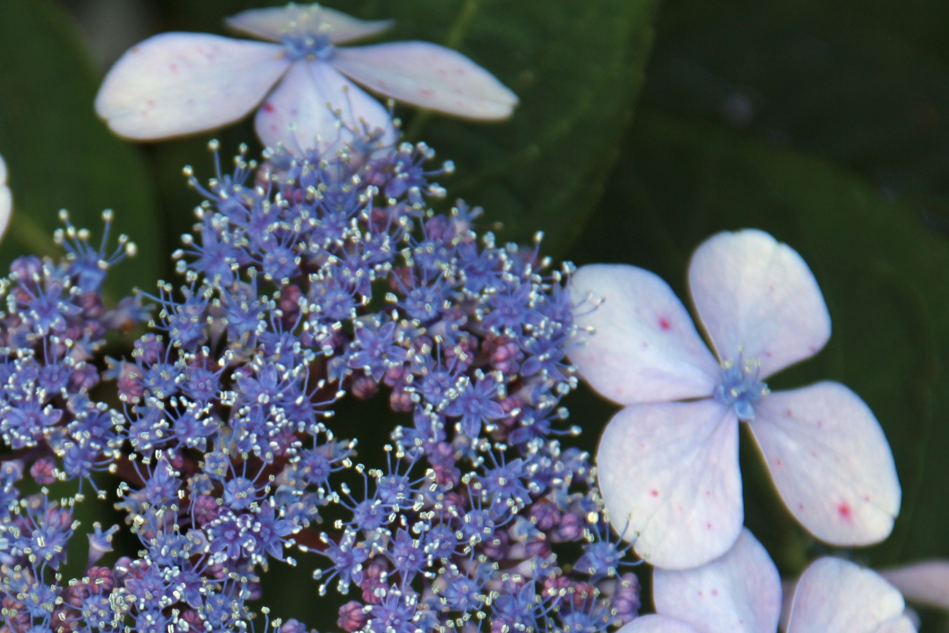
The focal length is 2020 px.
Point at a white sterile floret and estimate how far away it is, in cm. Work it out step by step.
Location: (289, 79)
Opposite edges: (101, 86), (496, 79)
Size in pixels = √((496 − 101)² + (86 − 79)²) = 395 px
Actual size ≈ 3.7 cm
Depth = focal length × actual size ÷ size in pixels = 2020 × 3.7 ÷ 395 = 18.9 cm
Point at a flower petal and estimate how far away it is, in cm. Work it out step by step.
Location: (185, 84)
Opposite edges: (91, 105), (287, 62)
Size in pixels = √((287 − 91)² + (105 − 62)²) = 201 px
Actual size ≈ 1.9 cm
Depth = focal length × actual size ÷ size in pixels = 2020 × 1.9 ÷ 201 = 19.1 cm
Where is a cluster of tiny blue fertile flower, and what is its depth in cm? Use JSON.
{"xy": [266, 457], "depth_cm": 17.4}
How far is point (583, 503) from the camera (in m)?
0.179
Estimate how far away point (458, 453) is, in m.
0.176
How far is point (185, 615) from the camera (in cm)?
17.6
